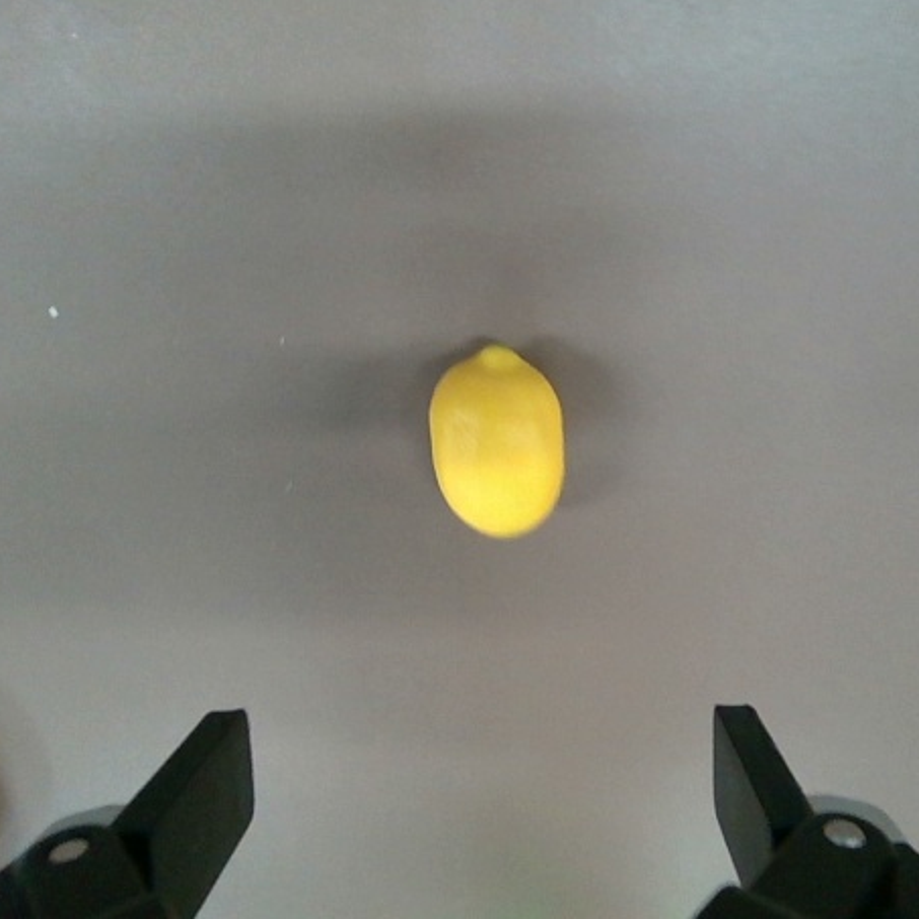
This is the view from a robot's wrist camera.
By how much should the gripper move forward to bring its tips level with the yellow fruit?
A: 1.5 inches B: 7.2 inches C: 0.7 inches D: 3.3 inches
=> B
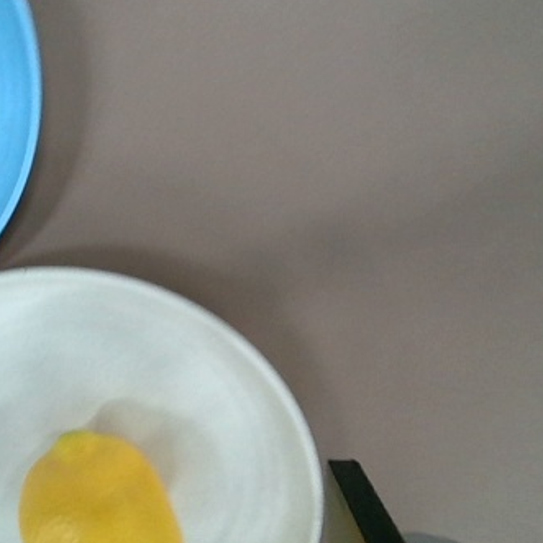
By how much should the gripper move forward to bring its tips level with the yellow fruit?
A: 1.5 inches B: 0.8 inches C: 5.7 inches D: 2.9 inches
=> D
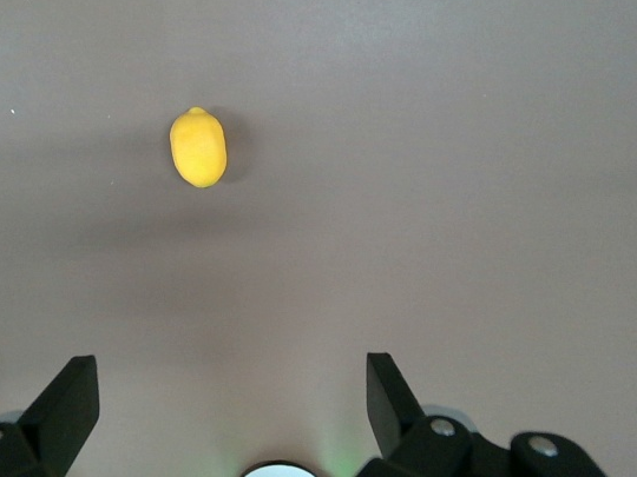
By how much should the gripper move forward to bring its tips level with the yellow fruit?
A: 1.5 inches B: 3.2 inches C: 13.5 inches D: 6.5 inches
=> C
